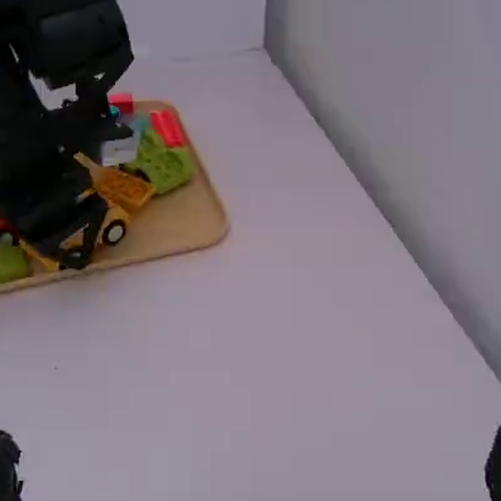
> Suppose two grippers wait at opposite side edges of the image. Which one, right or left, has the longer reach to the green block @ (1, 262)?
right
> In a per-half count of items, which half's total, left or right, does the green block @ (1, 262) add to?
left
